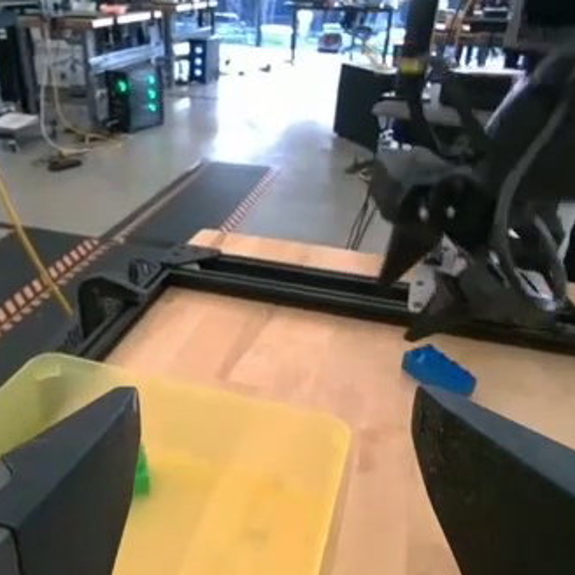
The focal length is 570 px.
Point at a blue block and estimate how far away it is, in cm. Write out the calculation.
Pixel: (426, 365)
Endpoints: (408, 351), (468, 394)
Span in the image = sqrt((468 - 408)^2 + (394 - 351)^2) = 74 px
Real span: about 6.7 cm
Distance = focal length * real span / span in the image = 570 * 6.7 / 74 = 51.6 cm
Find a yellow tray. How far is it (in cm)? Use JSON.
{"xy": [216, 568], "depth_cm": 36.6}
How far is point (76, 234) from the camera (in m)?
2.930
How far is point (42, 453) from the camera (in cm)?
7.8
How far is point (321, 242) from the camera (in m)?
2.856
